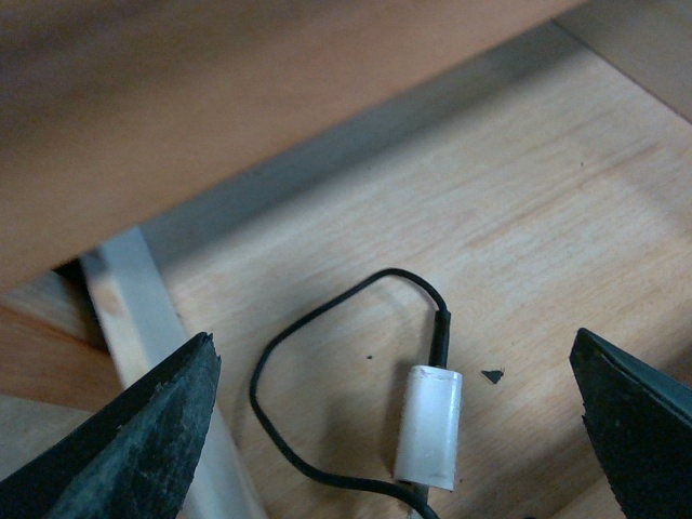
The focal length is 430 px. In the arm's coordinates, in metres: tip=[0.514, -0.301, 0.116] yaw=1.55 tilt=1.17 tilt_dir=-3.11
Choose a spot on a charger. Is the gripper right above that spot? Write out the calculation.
Charger: pixel (428, 424)
Going straight down, the gripper lands at: (389, 470)
Error right in the picture ~ 0.017 m
Error up in the picture ~ 0.010 m
Picture right, in the arm's axes = (cos(yaw), sin(yaw)) = (cos(1.55), sin(1.55)) = (0.021, 1.000)
Picture up, in the arm's axes = (-sin(yaw), cos(yaw)) = (-1.000, 0.021)
Move = error right * picture right + error up * picture up = 0.017 * (0.021, 1.000) + 0.010 * (-1.000, 0.021) = (-0.010, 0.017) m
Target = tip + move = (0.514, -0.301) + (-0.010, 0.017) = (0.504, -0.284) m
Distance to move = sqrt((-0.010)**2 + 0.017**2) = 0.01972 m
Lined up (within 0.02 m)? 0.01972 < 0.02, so yes
